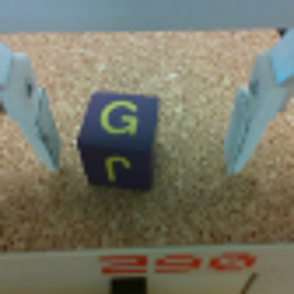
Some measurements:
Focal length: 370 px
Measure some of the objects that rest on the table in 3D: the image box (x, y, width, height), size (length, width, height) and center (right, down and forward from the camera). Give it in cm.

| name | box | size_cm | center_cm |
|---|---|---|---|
| purple cube | [77, 91, 81, 98] | [3.5, 3.3, 4.0] | [-1.2, -0.1, 18.8] |

